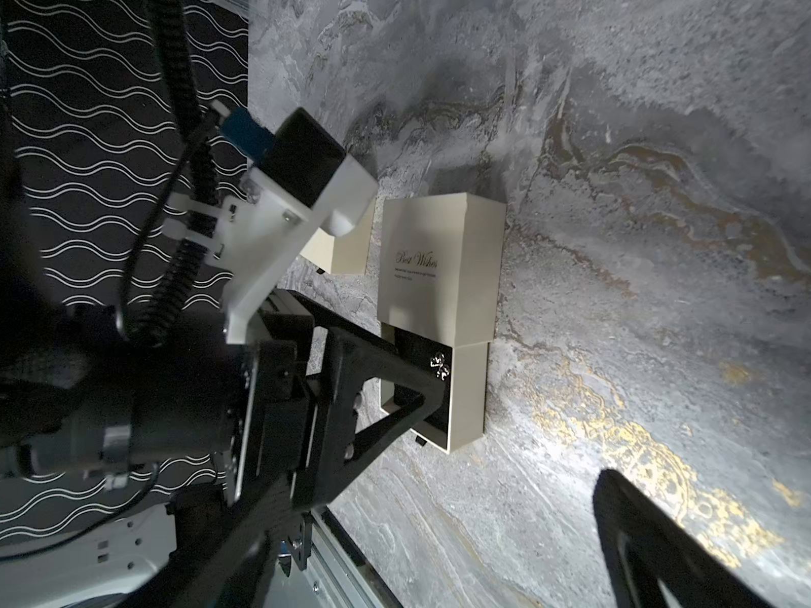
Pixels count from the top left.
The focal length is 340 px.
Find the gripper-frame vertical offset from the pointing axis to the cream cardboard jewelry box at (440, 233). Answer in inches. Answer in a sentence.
The gripper's vertical error to the cream cardboard jewelry box at (440, 233), expressed in its own frame, is 1.3 inches up.
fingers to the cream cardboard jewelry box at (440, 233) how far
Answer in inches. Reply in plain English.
Straight-line range from the fingertips to the cream cardboard jewelry box at (440, 233): 5.1 inches.
